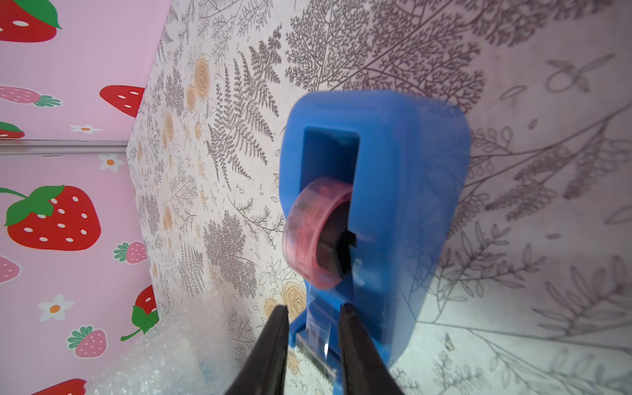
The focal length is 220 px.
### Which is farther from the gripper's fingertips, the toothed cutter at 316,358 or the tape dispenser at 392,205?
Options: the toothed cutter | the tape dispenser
the tape dispenser

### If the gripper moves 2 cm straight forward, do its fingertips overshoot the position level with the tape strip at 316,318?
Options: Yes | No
Yes

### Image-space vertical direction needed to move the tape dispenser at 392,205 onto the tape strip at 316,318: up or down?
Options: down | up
down

